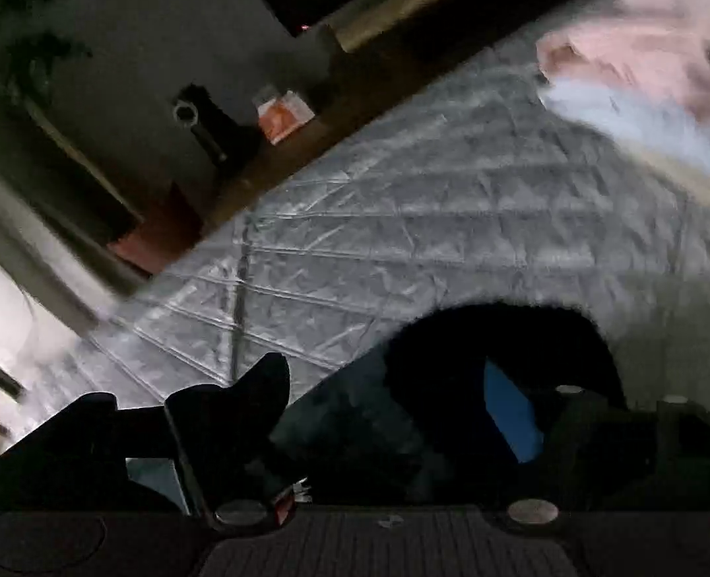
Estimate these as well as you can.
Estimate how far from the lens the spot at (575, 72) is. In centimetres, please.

24.5 centimetres

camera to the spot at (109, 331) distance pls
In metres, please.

0.677 metres

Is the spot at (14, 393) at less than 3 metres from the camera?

yes

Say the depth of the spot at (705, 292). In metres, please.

0.206 metres

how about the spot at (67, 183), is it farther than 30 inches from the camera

yes

